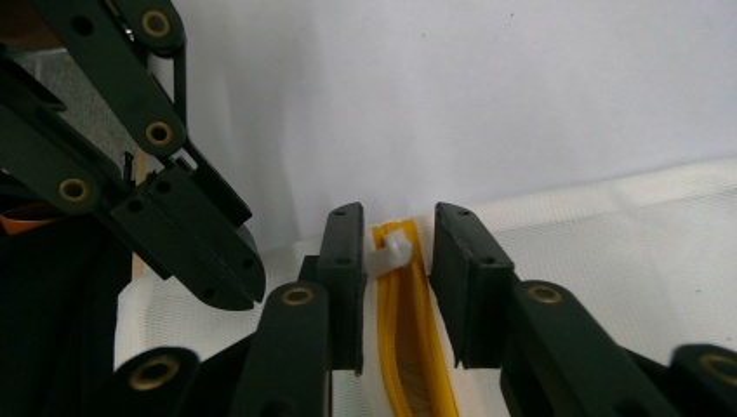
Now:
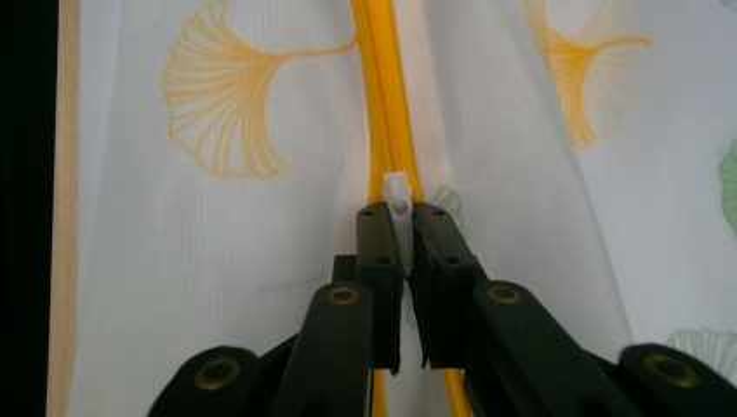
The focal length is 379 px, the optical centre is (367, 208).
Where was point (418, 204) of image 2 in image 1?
moved
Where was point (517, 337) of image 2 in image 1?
on the gripper
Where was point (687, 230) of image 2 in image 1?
out of view
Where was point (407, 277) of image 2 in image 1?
moved
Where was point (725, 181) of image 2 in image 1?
out of view
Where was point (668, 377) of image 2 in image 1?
on the gripper
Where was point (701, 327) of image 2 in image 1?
out of view
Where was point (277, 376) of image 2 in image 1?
on the gripper
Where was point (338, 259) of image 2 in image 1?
on the gripper
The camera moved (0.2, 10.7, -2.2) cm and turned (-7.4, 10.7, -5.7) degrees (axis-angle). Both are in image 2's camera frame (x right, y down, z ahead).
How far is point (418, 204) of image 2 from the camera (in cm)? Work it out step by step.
Match in image 1: it moved, so can't triangulate
Depth by eye ≈ 10.5 cm
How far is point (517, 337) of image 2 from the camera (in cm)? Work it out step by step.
Match in image 1: it moves with the camera, so can't triangulate
Depth by eye ≈ 6.0 cm
